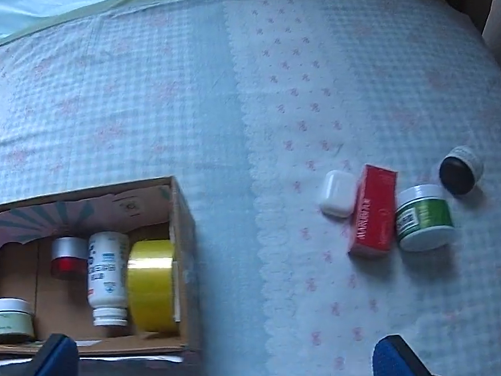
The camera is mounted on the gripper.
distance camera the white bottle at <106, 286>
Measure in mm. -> around 368 millimetres
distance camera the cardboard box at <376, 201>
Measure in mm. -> around 369 millimetres
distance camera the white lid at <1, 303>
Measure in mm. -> around 354 millimetres
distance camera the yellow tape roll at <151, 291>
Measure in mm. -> around 313 millimetres
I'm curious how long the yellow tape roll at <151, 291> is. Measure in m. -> around 0.088 metres
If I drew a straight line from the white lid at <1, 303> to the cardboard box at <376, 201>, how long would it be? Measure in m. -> around 0.453 metres
